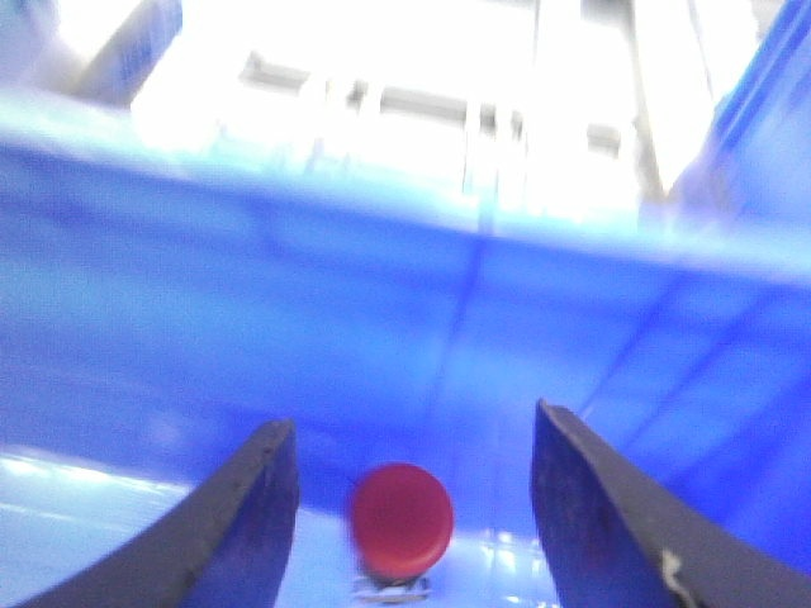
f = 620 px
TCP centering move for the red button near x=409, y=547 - left: 0.0 in, down: 4.3 in
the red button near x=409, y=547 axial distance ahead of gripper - 3.8 in
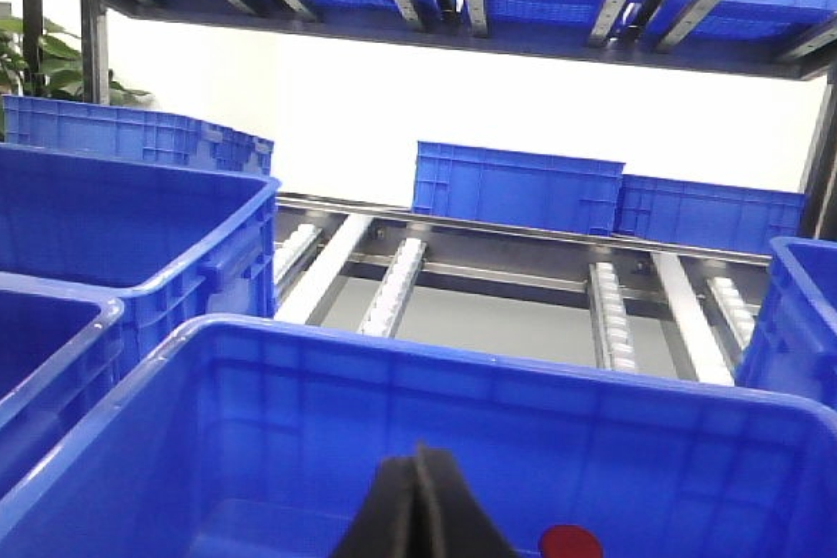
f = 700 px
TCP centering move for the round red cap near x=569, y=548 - right: 3.9 in, down: 8.6 in
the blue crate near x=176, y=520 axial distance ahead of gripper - 12.1 in
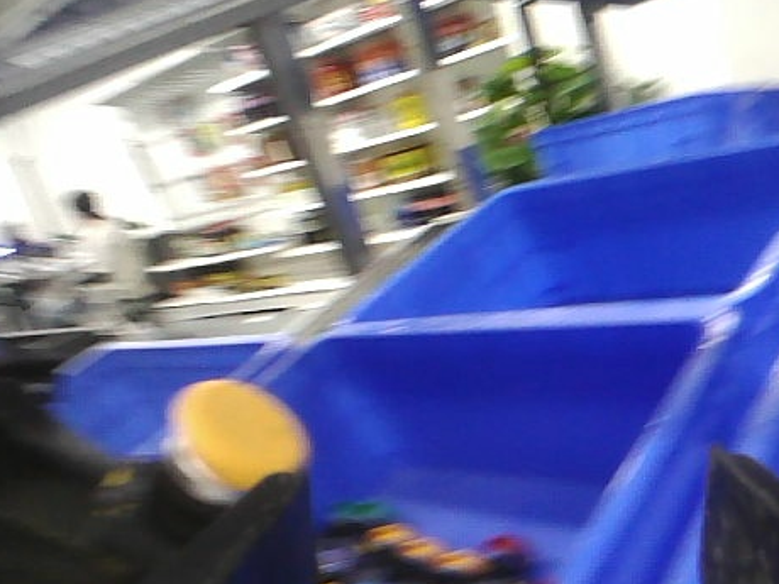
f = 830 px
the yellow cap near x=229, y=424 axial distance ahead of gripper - 4.1 in
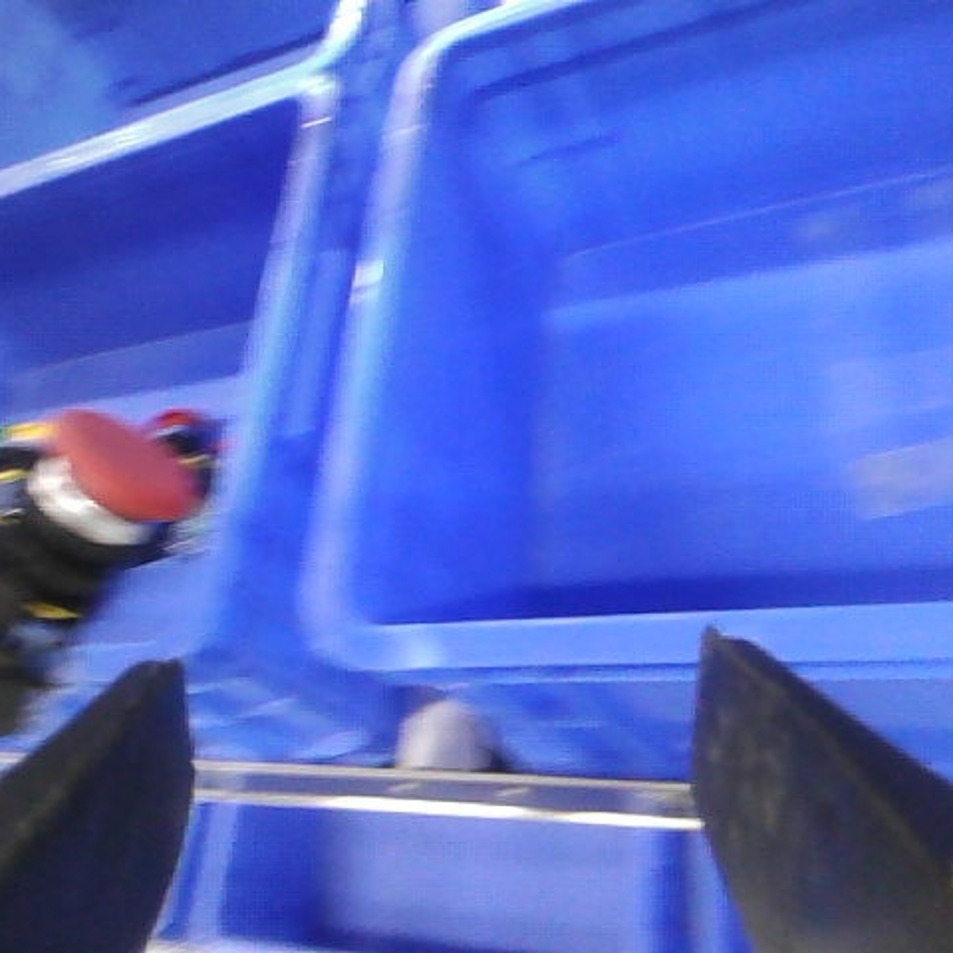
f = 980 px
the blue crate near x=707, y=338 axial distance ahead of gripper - 15.9 in
